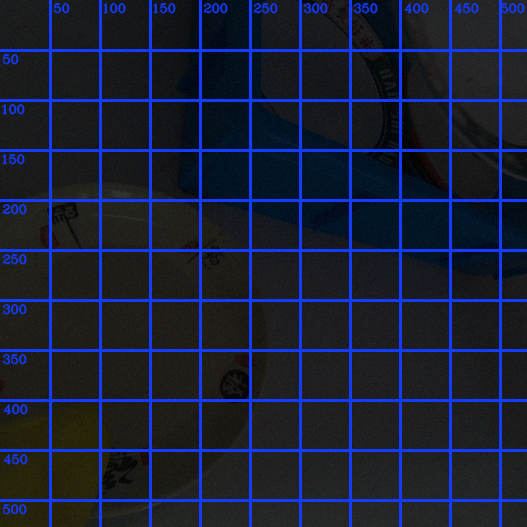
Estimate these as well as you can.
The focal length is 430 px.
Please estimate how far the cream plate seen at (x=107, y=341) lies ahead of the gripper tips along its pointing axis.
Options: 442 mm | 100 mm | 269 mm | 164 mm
100 mm

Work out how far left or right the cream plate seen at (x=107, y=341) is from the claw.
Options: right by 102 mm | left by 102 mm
left by 102 mm

